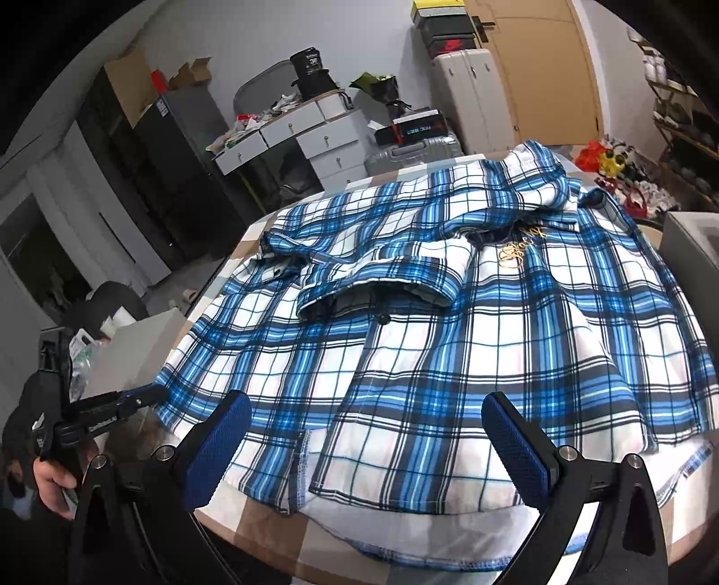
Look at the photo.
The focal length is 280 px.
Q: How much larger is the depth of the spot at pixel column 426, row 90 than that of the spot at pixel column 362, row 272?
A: about 108 cm
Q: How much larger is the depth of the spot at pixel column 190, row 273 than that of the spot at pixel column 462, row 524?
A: about 189 cm
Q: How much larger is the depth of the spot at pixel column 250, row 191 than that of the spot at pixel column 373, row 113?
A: about 24 cm
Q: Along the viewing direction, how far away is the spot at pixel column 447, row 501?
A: about 13 cm
